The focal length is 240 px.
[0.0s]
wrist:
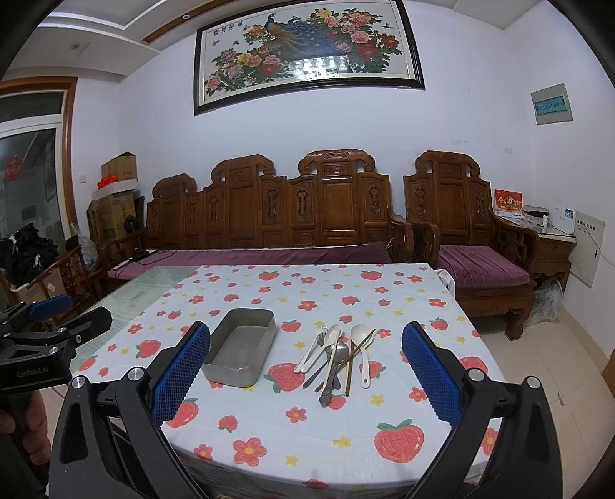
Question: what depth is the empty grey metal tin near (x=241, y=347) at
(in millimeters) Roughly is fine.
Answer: 510 mm

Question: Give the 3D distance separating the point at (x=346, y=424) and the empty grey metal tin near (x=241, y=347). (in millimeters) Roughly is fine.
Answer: 300 mm

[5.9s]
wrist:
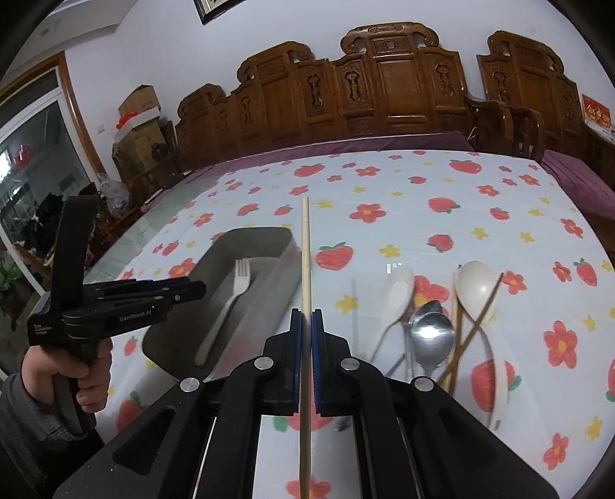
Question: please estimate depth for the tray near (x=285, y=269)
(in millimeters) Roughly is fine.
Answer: 251 mm

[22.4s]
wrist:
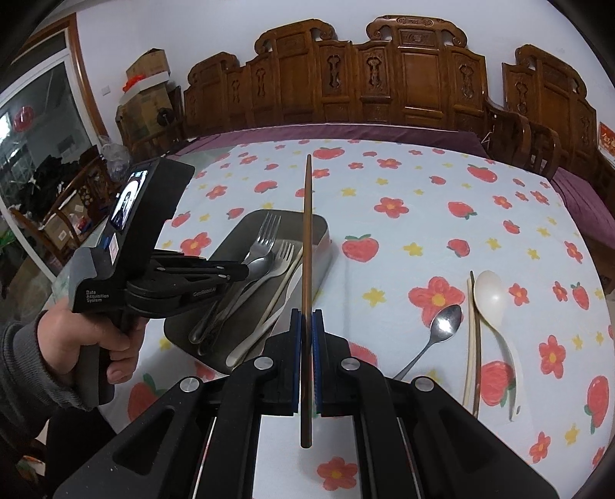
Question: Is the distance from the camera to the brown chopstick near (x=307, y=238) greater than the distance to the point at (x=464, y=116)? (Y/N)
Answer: N

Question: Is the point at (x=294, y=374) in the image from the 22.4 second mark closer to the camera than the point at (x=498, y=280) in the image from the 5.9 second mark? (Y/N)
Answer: Y

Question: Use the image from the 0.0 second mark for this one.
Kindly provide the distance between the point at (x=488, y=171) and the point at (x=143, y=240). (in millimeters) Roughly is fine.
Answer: 3010 mm

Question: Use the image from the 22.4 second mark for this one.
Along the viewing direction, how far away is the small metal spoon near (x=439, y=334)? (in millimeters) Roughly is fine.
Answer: 201 mm

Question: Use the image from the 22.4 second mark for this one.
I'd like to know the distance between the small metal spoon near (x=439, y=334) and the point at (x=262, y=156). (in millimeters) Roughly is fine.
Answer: 612 mm

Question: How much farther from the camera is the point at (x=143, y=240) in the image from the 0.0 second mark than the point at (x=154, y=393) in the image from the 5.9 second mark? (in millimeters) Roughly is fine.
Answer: 1672 mm

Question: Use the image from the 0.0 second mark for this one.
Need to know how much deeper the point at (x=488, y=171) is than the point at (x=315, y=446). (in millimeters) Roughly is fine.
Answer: 997 mm

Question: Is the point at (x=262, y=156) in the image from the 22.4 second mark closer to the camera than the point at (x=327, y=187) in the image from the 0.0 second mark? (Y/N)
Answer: Y

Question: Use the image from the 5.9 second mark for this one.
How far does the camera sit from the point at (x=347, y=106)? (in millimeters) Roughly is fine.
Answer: 1051 mm

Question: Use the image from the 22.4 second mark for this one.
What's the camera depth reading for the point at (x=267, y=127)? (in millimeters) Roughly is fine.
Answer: 1280 mm

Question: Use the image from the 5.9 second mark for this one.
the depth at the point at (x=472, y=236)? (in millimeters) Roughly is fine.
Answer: 260 mm

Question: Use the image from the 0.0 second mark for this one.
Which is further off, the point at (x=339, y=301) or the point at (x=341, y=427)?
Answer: The point at (x=339, y=301)

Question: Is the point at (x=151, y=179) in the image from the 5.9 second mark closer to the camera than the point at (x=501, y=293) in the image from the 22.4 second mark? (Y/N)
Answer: N

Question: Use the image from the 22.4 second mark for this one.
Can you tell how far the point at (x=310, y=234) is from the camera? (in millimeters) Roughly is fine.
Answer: 151 mm

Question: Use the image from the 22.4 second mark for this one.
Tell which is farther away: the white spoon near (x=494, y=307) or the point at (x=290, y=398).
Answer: The white spoon near (x=494, y=307)

